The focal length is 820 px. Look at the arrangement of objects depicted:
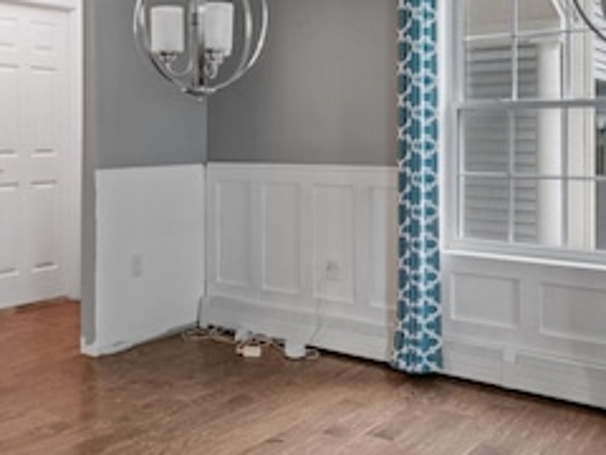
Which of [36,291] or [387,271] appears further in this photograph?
[36,291]

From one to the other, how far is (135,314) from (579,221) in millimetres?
2542

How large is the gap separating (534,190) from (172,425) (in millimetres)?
2171

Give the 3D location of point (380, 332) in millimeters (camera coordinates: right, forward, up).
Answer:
(408, 4795, -572)

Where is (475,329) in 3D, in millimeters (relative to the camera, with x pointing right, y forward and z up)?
(873, 4503, -512)

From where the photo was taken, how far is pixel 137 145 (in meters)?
4.90

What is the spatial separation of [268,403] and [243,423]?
307mm

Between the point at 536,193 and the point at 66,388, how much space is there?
8.49 feet

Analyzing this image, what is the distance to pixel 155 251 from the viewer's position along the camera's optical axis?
16.7 ft

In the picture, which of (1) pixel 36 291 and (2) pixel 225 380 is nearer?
(2) pixel 225 380

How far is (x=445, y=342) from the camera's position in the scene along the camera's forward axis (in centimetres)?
458

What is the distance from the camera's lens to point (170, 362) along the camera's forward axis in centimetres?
464

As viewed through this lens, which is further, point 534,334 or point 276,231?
point 276,231

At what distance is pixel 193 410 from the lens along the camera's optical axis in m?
3.90

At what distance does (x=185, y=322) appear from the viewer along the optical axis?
17.6ft

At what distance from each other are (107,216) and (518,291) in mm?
2282

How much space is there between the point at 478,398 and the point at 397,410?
47 centimetres

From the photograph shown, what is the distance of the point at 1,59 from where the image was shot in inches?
215

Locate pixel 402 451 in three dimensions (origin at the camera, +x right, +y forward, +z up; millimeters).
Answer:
(384, 3549, -896)

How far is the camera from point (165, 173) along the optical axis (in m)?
5.11

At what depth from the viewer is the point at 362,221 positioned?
15.8ft
